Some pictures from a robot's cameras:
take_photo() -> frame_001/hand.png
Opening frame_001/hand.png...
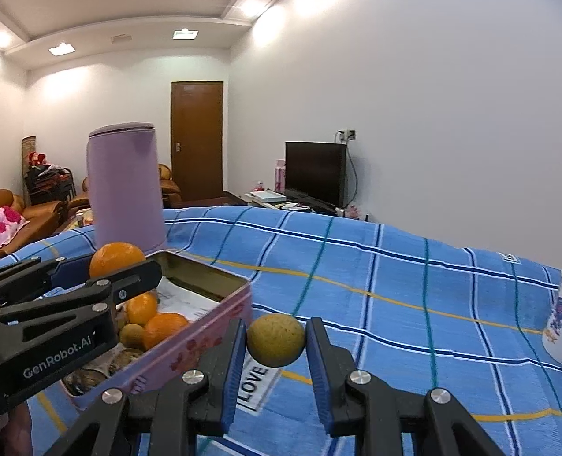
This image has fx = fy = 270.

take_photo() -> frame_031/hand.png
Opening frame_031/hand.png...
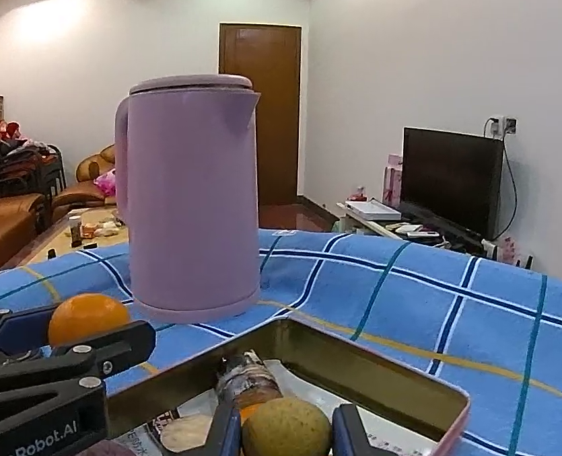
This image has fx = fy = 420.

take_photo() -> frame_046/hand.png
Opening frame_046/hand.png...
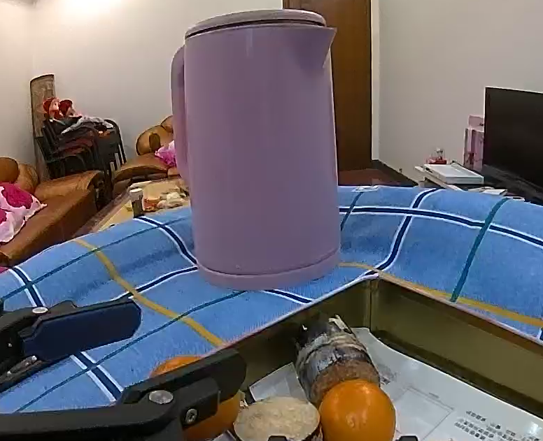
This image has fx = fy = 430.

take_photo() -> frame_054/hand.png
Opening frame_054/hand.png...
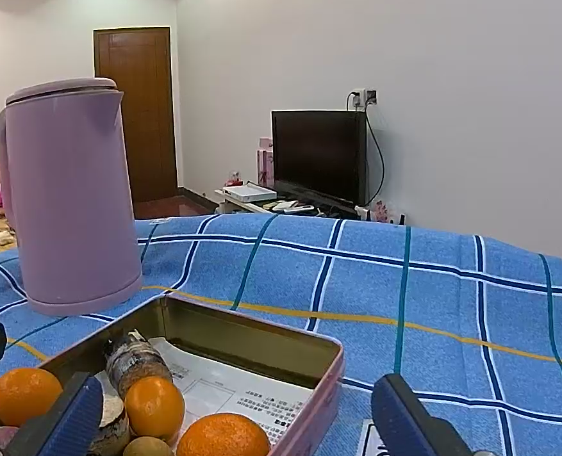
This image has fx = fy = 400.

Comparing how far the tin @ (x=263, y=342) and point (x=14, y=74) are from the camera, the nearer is the tin @ (x=263, y=342).
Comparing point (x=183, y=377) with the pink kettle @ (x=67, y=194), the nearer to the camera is point (x=183, y=377).
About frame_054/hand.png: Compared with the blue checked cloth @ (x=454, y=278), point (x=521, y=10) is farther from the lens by 0.70 m.
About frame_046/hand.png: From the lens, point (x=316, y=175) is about 0.35 m away.
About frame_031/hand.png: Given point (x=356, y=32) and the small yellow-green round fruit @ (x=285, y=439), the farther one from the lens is point (x=356, y=32).
